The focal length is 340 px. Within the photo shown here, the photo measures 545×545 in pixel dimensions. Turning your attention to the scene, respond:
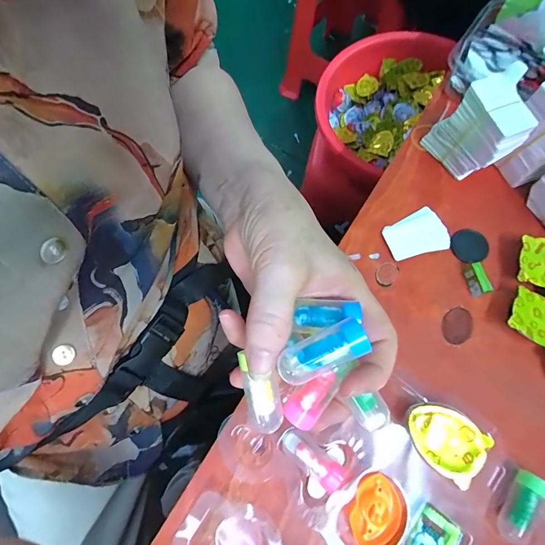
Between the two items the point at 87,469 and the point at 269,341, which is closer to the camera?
the point at 269,341

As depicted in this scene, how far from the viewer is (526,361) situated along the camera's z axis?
0.868 feet

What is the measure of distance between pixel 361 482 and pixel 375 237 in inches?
7.53

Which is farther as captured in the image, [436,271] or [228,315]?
[436,271]

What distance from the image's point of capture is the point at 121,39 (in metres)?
0.17

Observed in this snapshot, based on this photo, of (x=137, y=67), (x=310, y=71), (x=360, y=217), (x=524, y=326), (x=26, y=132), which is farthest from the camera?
(x=310, y=71)

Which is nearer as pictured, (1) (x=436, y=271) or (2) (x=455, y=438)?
(2) (x=455, y=438)

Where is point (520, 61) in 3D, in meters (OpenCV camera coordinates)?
(0.240, -0.205, 0.333)

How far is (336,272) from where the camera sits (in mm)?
193

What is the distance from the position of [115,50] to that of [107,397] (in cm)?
24.4

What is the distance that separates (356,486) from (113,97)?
282 mm

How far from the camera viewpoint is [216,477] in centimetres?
24.8

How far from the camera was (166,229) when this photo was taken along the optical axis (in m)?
0.24

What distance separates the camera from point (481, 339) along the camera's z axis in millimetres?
272

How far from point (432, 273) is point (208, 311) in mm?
206

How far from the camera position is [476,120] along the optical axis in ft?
0.90

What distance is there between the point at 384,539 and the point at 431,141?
326 millimetres

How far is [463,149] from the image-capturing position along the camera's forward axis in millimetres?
294

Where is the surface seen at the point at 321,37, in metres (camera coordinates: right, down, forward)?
(0.196, -0.933, 1.365)

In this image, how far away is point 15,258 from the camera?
0.16 m

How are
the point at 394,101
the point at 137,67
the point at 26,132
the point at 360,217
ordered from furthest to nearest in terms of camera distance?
the point at 394,101, the point at 360,217, the point at 137,67, the point at 26,132

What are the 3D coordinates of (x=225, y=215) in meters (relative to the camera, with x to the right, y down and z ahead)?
(-0.032, -0.039, 0.238)

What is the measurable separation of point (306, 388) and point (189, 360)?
0.17m
